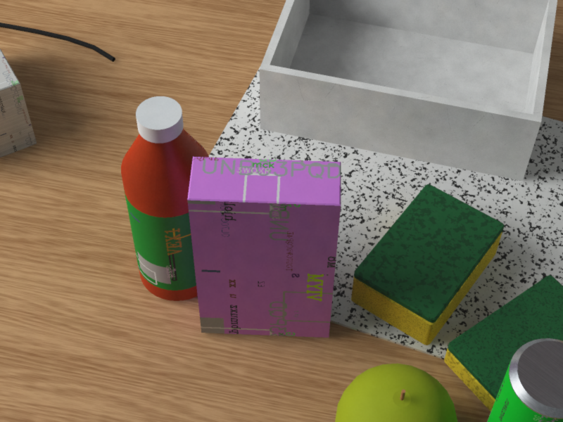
direct distance the bottle at pixel [162, 198]–the surface at [407, 260]: 19.7 centimeters
the box at pixel [264, 244]–the sponge at pixel [426, 263] distance: 14.9 centimeters
closer: the bin at pixel [418, 60] or the box at pixel [264, 244]: The box
the surface at [407, 260] camera distance: 74.4 centimeters
viewer distance to the sponge at pixel [426, 263]: 74.3 centimeters
